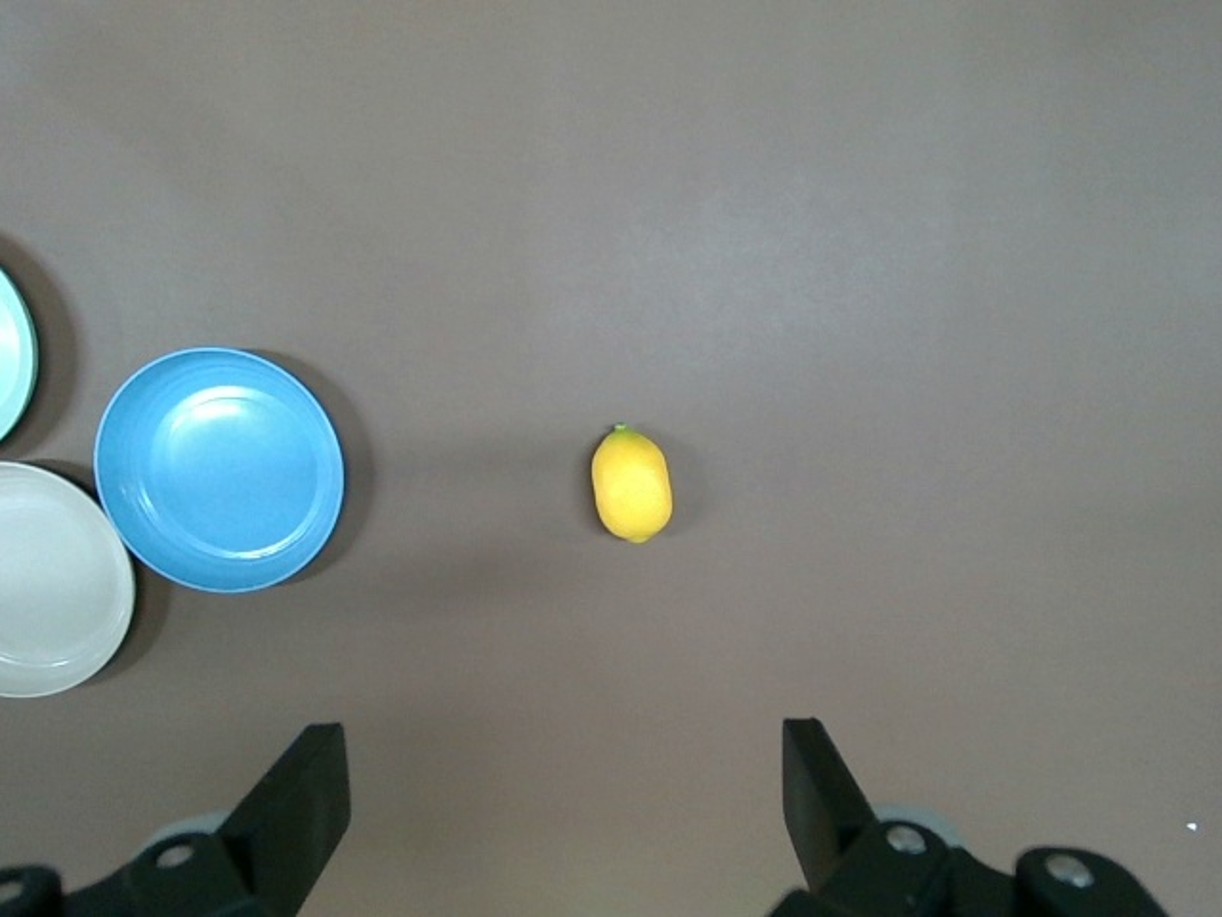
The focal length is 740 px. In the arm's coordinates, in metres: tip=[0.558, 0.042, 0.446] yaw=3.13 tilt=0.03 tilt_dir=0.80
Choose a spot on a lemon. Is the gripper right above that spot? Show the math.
Lemon: pixel (631, 472)
Going straight down, the gripper lands at: (605, 468)
Offset right in the image ≈ 0.019 m
Offset up in the image ≈ -0.003 m
Image right, in the arm's axes = (cos(yaw), sin(yaw)) = (cos(3.13), sin(3.13)) = (-1.000, 0.012)
Image up, in the arm's axes = (-sin(yaw), cos(yaw)) = (-0.012, -1.000)
Move = offset right × image right + offset up × image up = 0.019 × (-1.000, 0.012) + (-0.003) × (-0.012, -1.000) = (-0.019, 0.003) m
Goal = tip + move = (0.558, 0.042) + (-0.019, 0.003) = (0.539, 0.045) m
Length of the move = √((-0.019)² + 0.003²) = 0.019 m
Lined up (within 0.02 m)? 0.019 < 0.02, so yes
